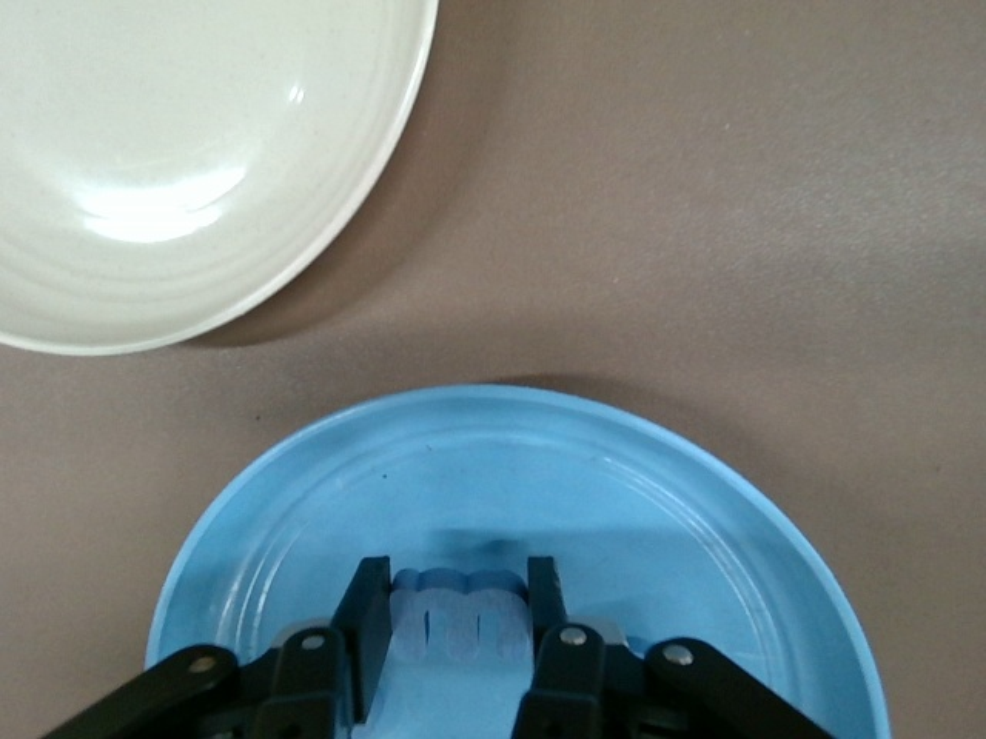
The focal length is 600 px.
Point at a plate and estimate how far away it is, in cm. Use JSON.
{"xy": [467, 478], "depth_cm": 17.0}
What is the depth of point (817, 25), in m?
0.151
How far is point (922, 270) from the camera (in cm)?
15.5
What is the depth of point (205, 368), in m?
0.184
